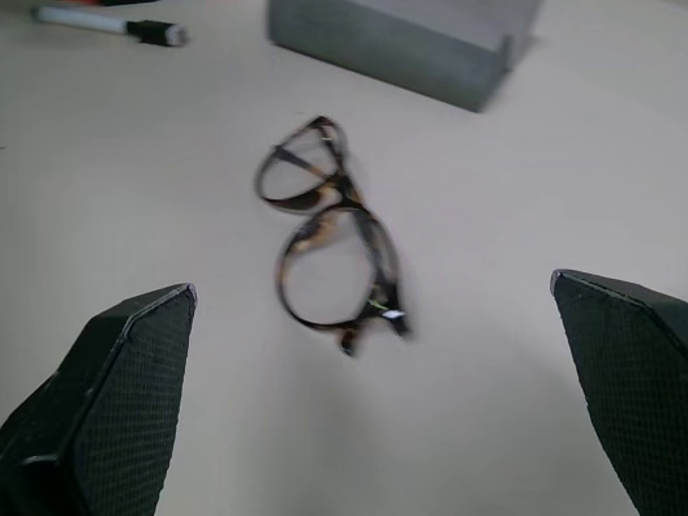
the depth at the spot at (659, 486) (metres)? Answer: roughly 0.070 m
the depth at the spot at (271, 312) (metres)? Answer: roughly 0.195 m
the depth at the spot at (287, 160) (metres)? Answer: roughly 0.263 m
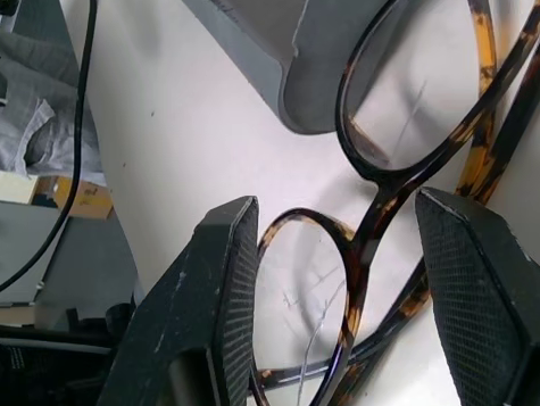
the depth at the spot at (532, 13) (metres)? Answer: roughly 0.086 m
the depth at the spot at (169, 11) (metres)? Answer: roughly 0.247 m
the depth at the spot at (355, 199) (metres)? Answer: roughly 0.131 m
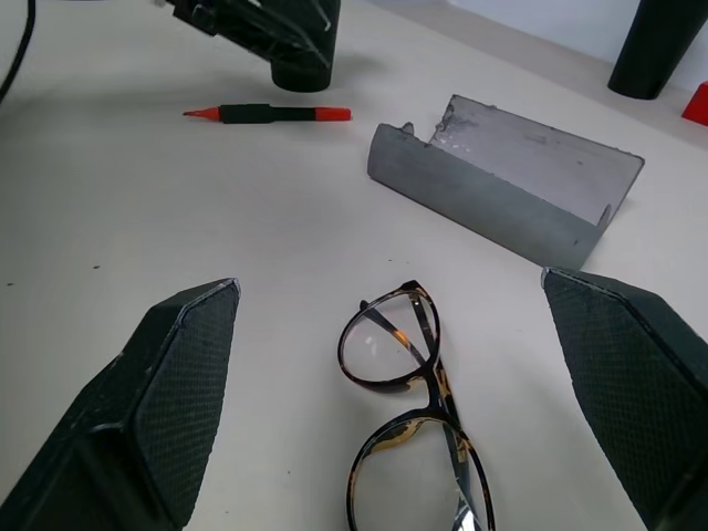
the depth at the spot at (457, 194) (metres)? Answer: roughly 0.278 m
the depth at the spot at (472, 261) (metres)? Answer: roughly 0.258 m
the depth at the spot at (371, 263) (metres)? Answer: roughly 0.247 m
